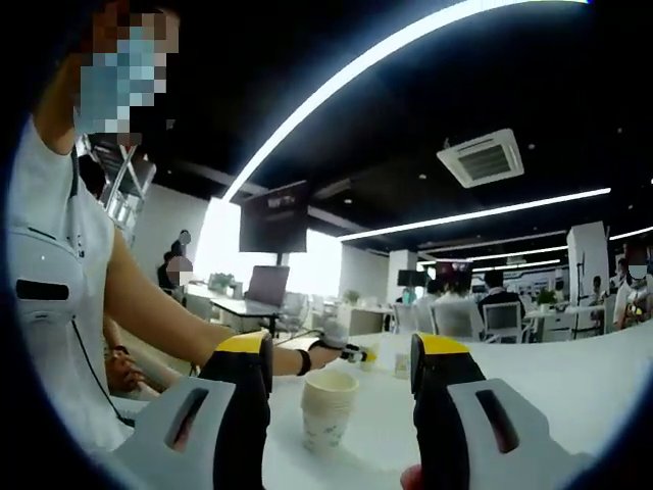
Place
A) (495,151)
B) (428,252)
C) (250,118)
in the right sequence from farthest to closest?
1. (428,252)
2. (250,118)
3. (495,151)

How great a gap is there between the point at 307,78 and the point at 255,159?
146.6 cm

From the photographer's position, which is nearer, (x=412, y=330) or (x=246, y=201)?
(x=246, y=201)

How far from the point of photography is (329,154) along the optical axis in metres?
3.351

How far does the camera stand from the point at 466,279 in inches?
68.58

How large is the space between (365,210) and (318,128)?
108.41 inches

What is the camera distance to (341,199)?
190.97 inches

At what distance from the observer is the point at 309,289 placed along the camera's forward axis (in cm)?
584.6

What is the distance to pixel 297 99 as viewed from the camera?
2.212m

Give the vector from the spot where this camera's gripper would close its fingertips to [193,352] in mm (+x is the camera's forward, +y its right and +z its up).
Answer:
(157, -272, -151)

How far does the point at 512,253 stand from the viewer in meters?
5.196

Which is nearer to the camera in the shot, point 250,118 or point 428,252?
point 250,118

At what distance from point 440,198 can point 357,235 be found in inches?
108.05

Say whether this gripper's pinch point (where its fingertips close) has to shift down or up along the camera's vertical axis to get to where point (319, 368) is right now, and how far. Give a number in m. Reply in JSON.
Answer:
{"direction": "down", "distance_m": 0.295}

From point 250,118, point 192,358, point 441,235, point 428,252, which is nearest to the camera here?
point 192,358

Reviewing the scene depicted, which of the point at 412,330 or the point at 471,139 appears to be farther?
the point at 412,330

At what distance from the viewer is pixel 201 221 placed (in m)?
4.407

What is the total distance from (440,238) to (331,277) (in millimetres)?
3575

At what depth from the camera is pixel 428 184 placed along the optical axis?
12.098 feet

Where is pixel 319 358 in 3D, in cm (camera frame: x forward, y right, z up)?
(51.4, -4.9, -32.2)

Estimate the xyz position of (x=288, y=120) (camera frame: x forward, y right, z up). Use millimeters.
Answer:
(2096, -549, 1300)

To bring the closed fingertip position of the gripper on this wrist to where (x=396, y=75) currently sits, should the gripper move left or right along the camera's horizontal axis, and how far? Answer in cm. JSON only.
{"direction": "right", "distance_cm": 62.4}

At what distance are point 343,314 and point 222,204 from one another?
391.2 centimetres

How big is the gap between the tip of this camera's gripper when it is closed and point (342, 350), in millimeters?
499

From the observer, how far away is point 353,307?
4522 mm

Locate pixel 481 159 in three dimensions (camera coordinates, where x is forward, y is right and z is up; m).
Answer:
(2.265, 1.889, 1.041)

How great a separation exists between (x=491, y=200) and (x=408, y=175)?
6.558ft
